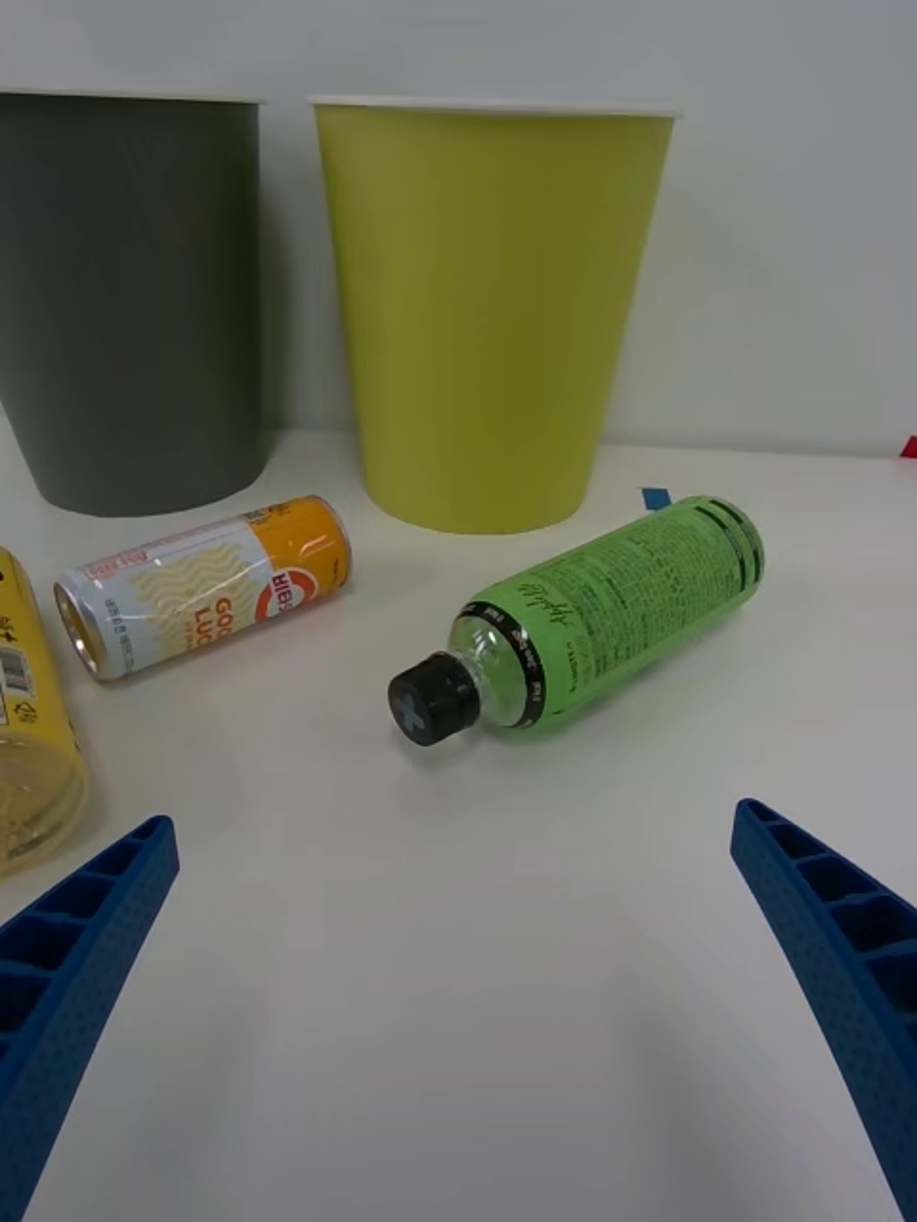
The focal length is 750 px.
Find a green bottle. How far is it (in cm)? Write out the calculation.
Pixel: (604, 610)
Endpoints: (541, 564), (612, 691)
Apparent size = sqrt((612 - 541)^2 + (691 - 564)^2) = 145 px
True size ≈ 6.2 cm
Depth = focal length * true size / apparent size = 750 * 6.2 / 145 = 32.1 cm
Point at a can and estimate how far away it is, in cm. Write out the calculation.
Pixel: (199, 585)
Endpoints: (70, 635), (343, 531)
Apparent size = sqrt((343 - 70)^2 + (635 - 531)^2) = 292 px
True size ≈ 13.6 cm
Depth = focal length * true size / apparent size = 750 * 13.6 / 292 = 34.9 cm
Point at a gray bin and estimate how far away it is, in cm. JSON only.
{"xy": [134, 306], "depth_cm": 41.2}
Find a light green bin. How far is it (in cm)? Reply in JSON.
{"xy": [486, 316], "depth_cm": 39.3}
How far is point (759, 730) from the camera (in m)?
0.33
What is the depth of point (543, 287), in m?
0.39
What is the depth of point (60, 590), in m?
0.33
